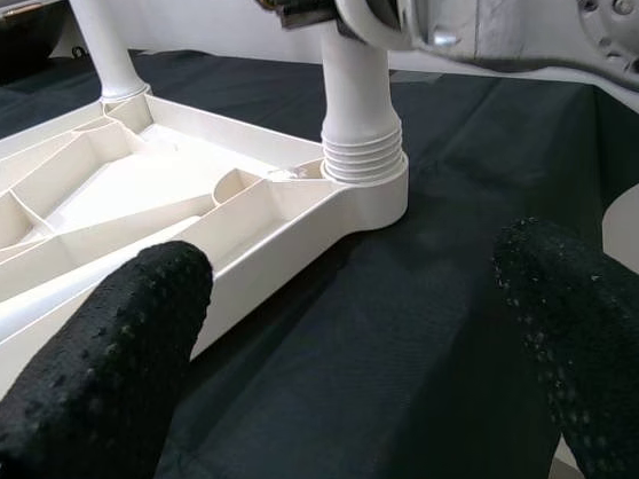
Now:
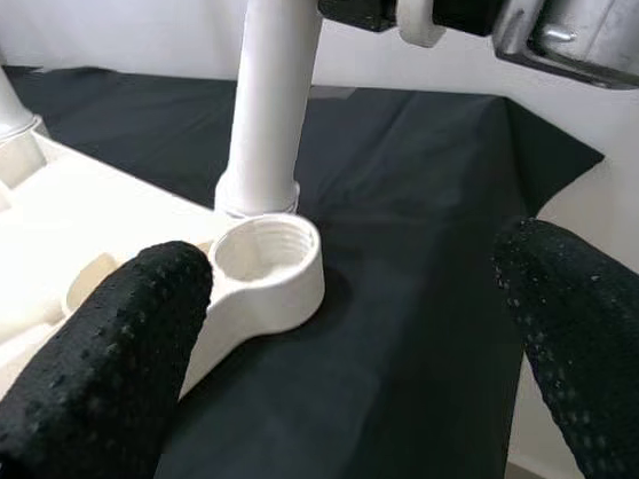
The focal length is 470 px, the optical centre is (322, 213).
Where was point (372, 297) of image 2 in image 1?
[458, 246]
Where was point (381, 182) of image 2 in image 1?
[467, 155]
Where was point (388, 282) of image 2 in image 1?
[473, 235]
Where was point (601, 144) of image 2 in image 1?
out of view
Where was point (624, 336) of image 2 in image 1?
on the gripper
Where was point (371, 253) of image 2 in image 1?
[457, 212]
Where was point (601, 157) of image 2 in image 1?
out of view
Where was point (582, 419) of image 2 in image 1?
on the gripper
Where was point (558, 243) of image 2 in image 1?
on the gripper
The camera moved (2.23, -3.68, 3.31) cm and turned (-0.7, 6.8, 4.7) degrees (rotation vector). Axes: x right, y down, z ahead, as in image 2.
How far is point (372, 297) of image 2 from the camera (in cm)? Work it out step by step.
In image 1: (458, 246)
Lens distortion: small
Corrected for the turn = (458, 246) rotated by (0.7, -6.8, -4.7) degrees = (401, 231)
Disparity in y = 231 − 297 = -66 px
Pixels from centre = 231 − 213 = 18 px
Depth = (focal length × move down − pixels from centre × move ahead) / disparity = (470 × (-3.68) − 18 × 3.31) / (-66) = (-1729.6 − 59.58) / (-66) = -1789.18 / (-66) = 27.1 cm
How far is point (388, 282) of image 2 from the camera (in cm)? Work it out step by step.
In image 1: (473, 235)
Lens distortion: small
Corrected for the turn = (473, 235) rotated by (0.7, -6.8, -4.7) degrees = (414, 219)
Disparity in y = 219 − 282 = -63 px
Pixels from centre = 219 − 213 = 6 px
Depth = (focal length × move down − pixels from centre × move ahead) / disparity = (470 × (-3.68) − 6 × 3.31) / (-63) = (-1729.6 − 19.86) / (-63) = -1749.46 / (-63) = 27.8 cm
